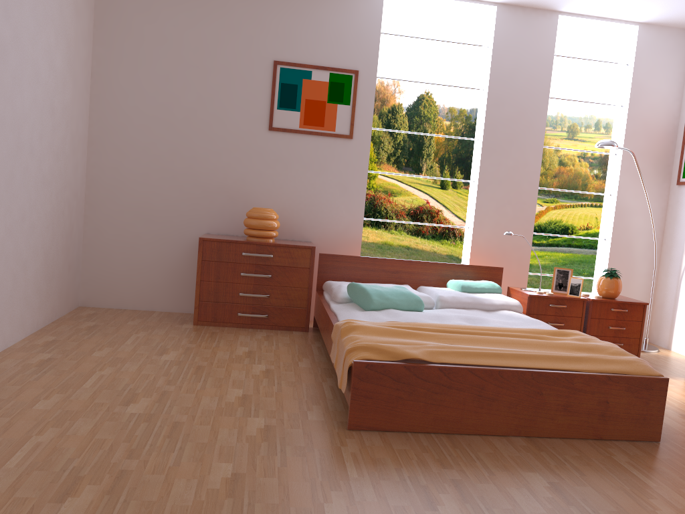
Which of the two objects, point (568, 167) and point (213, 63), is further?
point (568, 167)

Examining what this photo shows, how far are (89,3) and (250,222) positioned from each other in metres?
1.89

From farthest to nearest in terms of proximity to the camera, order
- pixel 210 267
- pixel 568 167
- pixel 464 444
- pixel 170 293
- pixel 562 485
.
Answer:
pixel 568 167 > pixel 170 293 > pixel 210 267 > pixel 464 444 > pixel 562 485

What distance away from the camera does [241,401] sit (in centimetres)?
271

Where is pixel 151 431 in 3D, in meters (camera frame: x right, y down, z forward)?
(-0.74, 0.67, 2.30)

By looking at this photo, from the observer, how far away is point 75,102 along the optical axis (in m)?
4.01

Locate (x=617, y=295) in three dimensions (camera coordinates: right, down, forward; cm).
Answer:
(198, 28, 428)

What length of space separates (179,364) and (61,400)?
0.75 meters

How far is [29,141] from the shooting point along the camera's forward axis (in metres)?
3.30

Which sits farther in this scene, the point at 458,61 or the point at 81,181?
the point at 458,61

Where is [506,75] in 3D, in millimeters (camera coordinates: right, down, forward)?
(1289, -1426, 4675)

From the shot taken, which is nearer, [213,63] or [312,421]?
[312,421]

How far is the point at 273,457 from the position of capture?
2161mm

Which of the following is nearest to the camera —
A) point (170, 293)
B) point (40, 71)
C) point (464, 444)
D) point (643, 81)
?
point (464, 444)

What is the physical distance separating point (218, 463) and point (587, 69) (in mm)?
6160

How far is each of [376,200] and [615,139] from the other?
2.63 metres

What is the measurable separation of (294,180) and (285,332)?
1175 millimetres

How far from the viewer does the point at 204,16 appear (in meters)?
4.35

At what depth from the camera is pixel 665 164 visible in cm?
491

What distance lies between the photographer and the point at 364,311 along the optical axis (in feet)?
11.5

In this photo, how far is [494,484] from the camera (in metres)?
2.10

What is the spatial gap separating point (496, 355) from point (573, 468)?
0.56 metres

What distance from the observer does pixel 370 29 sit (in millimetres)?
4510
